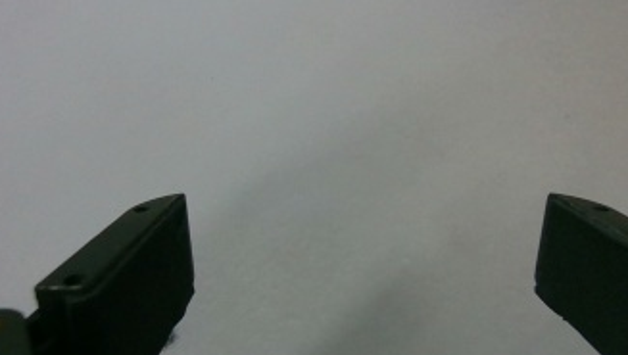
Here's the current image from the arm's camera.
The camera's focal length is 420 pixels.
Which one is more distant from the lens: the point at (559, 150) or the point at (100, 148)?

the point at (100, 148)

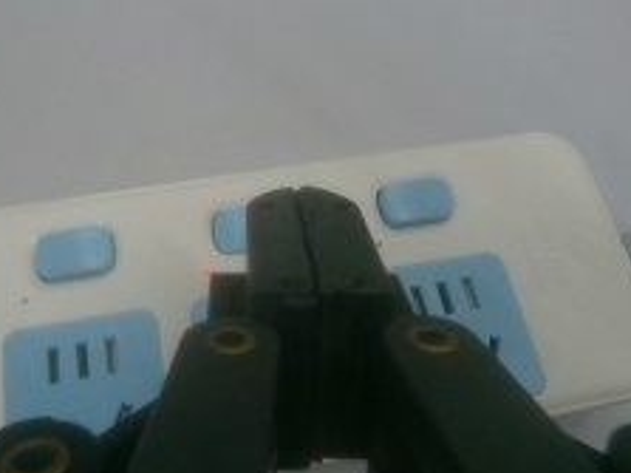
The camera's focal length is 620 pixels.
Which one is more distant from the lens: the point at (403, 7) or the point at (454, 230)?

the point at (403, 7)

